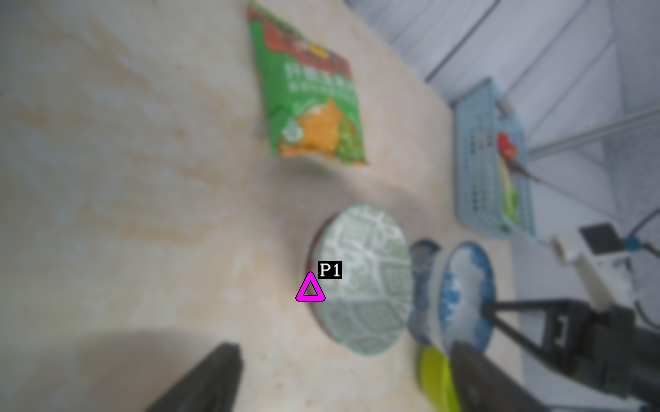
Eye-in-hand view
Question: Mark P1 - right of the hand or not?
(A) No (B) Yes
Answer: (A) No

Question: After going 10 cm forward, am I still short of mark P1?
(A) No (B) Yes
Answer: (A) No

